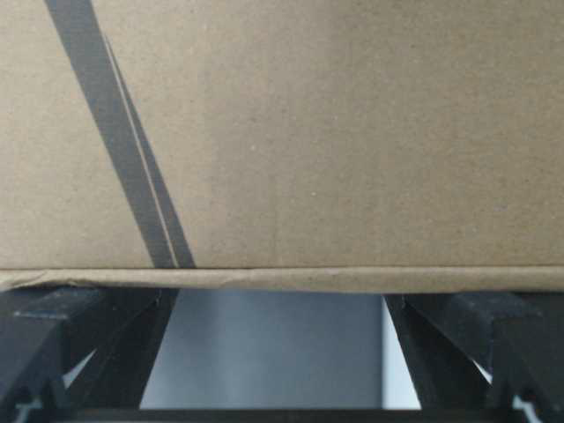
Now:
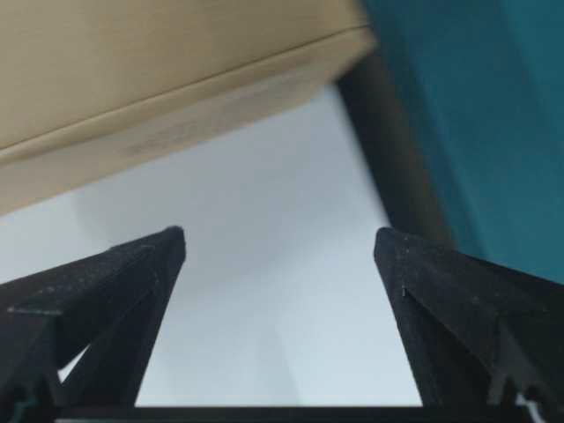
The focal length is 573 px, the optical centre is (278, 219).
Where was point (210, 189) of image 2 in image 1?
out of view
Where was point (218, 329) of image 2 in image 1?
out of view
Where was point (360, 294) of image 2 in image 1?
out of view
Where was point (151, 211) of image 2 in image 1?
out of view
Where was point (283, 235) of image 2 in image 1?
out of view
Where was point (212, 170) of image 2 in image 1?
out of view
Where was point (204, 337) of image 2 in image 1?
out of view
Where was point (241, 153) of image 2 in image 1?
out of view
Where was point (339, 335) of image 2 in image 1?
out of view
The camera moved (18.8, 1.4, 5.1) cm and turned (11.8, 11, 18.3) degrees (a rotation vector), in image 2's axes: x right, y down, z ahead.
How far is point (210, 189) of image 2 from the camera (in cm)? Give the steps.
Same point in image 1: out of view, so can't triangulate
Depth by eye ~ 30.0 cm
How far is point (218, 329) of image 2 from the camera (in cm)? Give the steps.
Same point in image 1: out of view, so can't triangulate
Depth by eye ~ 29.6 cm
